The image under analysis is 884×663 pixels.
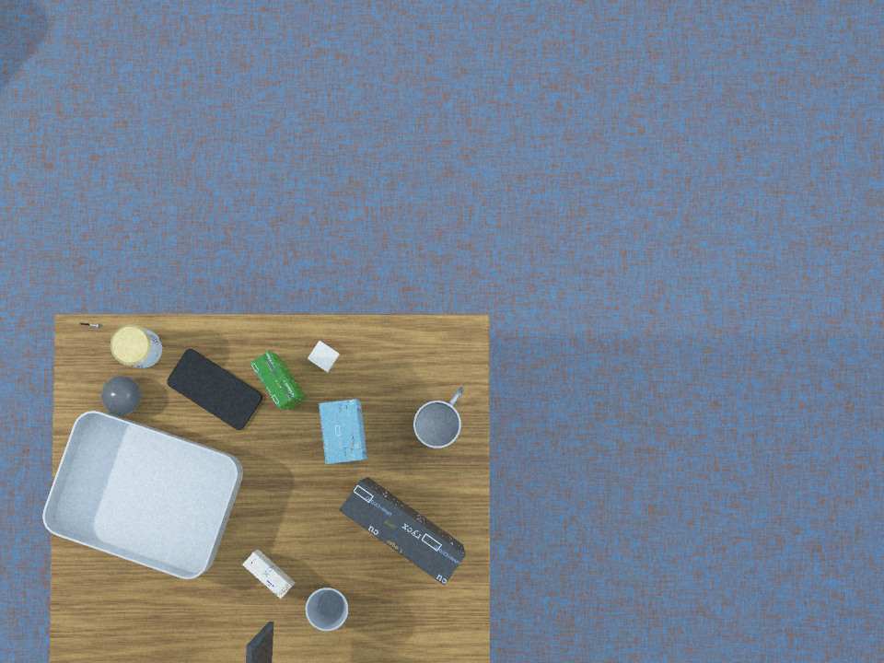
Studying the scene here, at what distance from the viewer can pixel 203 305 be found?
3537mm

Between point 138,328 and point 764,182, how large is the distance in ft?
4.837

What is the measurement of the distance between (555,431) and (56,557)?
3.749 ft

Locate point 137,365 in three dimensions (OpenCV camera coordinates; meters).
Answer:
(-0.497, 0.055, 2.742)

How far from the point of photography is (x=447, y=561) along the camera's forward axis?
8.350ft

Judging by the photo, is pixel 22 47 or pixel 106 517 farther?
pixel 22 47

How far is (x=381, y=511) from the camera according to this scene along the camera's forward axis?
2.550 metres

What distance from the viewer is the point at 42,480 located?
11.520 ft

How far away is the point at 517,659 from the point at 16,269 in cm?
133.3

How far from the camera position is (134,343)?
8.923ft

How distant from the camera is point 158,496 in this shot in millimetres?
2822

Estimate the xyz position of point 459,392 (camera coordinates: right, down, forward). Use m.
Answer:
(0.028, 0.100, 2.755)

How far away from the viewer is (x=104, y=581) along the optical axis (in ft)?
9.236

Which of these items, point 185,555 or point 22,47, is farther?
point 22,47

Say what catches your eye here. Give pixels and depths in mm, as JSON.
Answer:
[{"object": "bin", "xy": [143, 494], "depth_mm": 2822}, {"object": "box", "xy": [343, 431], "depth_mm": 2665}]

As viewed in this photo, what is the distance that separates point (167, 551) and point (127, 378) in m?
0.298

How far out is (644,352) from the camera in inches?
139.08
